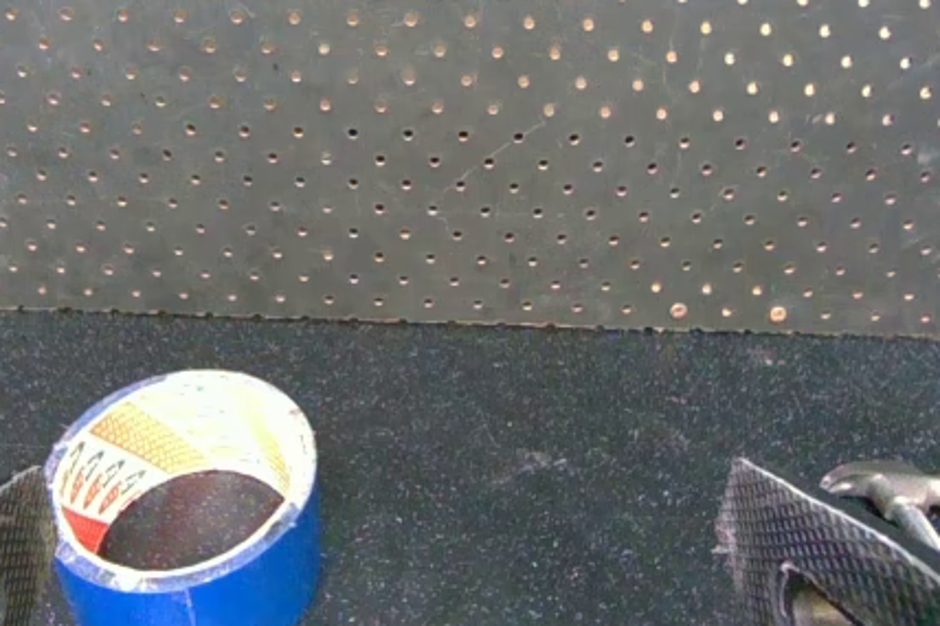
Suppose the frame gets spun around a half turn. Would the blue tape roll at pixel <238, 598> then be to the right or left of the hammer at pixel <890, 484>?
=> Right
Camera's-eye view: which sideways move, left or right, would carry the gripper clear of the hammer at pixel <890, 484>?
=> Left
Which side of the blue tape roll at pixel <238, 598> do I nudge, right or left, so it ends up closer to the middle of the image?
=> Left
